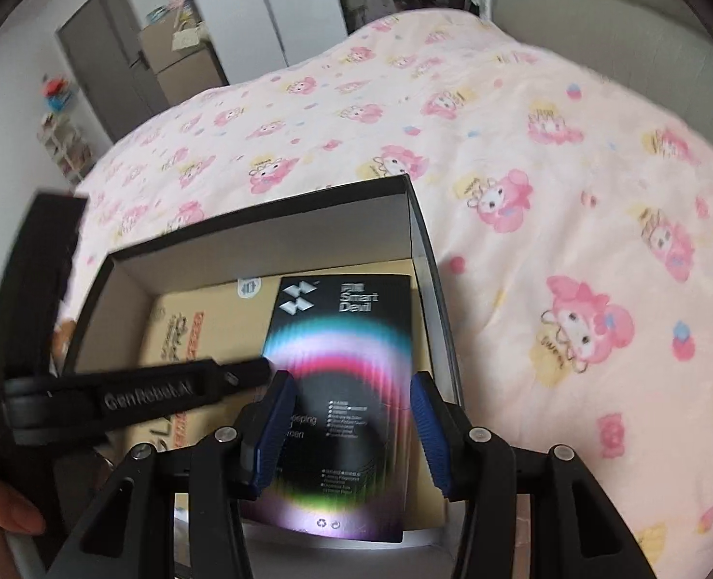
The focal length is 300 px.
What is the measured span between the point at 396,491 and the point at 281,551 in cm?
10.4

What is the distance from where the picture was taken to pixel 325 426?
148mm

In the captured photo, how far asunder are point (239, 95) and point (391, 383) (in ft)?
2.731

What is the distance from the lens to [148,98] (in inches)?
65.11

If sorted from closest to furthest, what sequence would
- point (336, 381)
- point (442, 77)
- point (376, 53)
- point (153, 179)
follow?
1. point (336, 381)
2. point (442, 77)
3. point (153, 179)
4. point (376, 53)

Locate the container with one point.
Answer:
(419,241)

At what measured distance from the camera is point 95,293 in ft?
0.664

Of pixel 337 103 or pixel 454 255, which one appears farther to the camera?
pixel 337 103

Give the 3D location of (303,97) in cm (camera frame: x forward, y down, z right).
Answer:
(59.6, -45.9, -12.3)

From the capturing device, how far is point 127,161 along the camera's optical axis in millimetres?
662

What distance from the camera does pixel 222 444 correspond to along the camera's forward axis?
7.0 centimetres

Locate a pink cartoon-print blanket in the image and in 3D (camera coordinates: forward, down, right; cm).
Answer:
(549, 212), at (22.8, -7.3, 17.9)

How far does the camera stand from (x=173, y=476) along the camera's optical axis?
0.059m

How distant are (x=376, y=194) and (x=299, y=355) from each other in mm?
118

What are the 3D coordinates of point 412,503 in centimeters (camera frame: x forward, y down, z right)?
(13.5, 12.1, 3.2)

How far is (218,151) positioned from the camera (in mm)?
495

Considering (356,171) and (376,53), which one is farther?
(376,53)

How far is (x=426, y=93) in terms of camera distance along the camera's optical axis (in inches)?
16.98

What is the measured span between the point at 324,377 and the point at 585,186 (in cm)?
30.7
